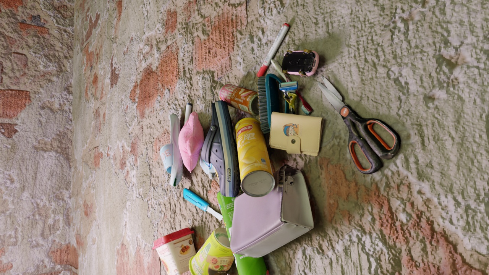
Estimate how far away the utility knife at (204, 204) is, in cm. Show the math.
Opposite edges: (183, 191), (222, 217)
Physical size across the line of sight ≈ 14.5 cm
Apparent size = sqrt((222 - 183)^2 + (217 - 191)^2) = 47 px
Focal length ≈ 350 px
Depth = focal length * physical size / apparent size = 350 * 14.5 / 47 = 108.0 cm
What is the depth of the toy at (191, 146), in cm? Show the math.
Opposite edges: (197, 114), (183, 164)
Physical size across the line of sight ≈ 16.0 cm
Apparent size = sqrt((197 - 183)^2 + (164 - 114)^2) = 52 px
Depth = focal length * physical size / apparent size = 350 * 16.0 / 52 = 107.7 cm
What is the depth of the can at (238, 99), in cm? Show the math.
Opposite edges: (218, 92), (258, 104)
Physical size across the line of sight ≈ 10.7 cm
Apparent size = sqrt((258 - 218)^2 + (104 - 92)^2) = 42 px
Depth = focal length * physical size / apparent size = 350 * 10.7 / 42 = 89.2 cm
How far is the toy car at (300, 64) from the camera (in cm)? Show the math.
Opposite edges: (281, 62), (318, 62)
Physical size across the line of sight ≈ 8.1 cm
Apparent size = 318 - 281 = 37 px
Depth = focal length * physical size / apparent size = 350 * 8.1 / 37 = 76.6 cm
